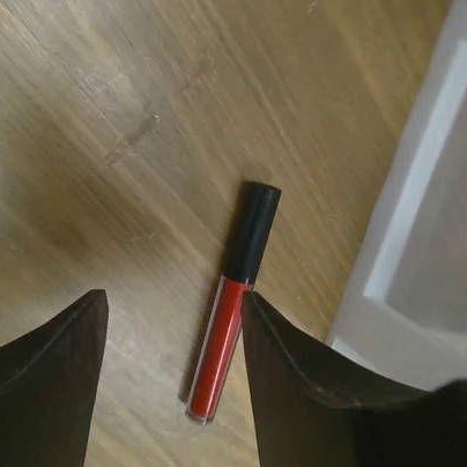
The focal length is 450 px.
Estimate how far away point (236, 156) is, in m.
0.173
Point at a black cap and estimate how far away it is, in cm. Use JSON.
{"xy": [247, 246], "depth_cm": 17.3}
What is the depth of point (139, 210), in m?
0.168
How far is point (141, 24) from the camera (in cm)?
15.0
